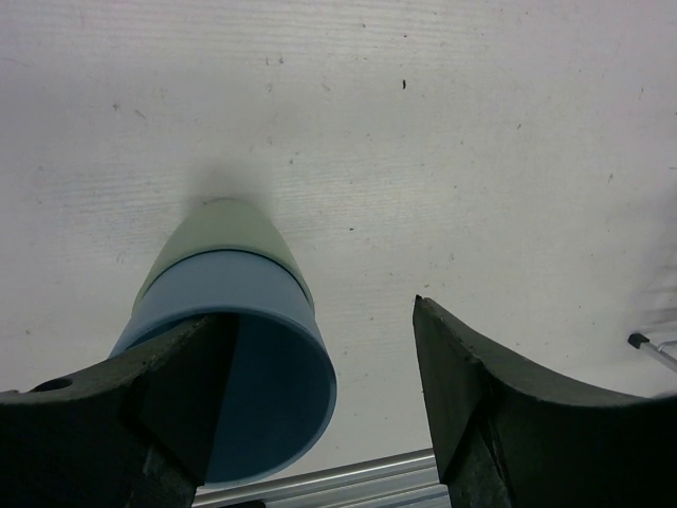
**How far away is the light blue cup seen at (280,392) from the hand's fingertips? A rough figure will do.**
4 centimetres.

